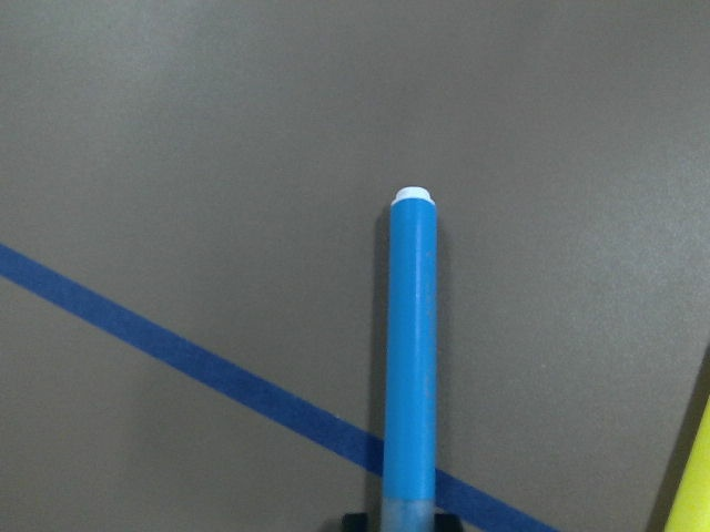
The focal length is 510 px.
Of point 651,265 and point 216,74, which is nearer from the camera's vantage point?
point 651,265

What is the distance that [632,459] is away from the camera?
157 millimetres

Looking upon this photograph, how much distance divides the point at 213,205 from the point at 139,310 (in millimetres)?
46

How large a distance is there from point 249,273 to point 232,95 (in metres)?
0.07

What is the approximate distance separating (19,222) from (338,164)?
0.12m

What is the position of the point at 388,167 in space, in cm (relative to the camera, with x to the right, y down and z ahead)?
(1.2, -3.6, 19.0)

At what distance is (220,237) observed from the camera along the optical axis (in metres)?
0.18

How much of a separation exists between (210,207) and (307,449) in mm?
92

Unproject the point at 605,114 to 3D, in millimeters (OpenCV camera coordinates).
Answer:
(94, -56, 193)

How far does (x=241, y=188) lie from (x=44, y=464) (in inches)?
4.43

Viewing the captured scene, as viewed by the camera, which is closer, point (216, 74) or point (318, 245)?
point (318, 245)

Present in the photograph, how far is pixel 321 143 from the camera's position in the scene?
7.66 inches

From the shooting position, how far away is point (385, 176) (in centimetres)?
18.9

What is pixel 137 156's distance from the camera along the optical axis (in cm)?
19.6

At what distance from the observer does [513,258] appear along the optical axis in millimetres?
178

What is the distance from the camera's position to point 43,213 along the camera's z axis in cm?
19.1

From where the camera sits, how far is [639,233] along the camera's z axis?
178mm

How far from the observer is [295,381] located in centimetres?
16.8

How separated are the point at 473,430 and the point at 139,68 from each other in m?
0.19

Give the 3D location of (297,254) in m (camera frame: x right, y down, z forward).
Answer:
(-0.020, -0.003, 0.182)

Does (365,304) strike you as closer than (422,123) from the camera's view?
Yes
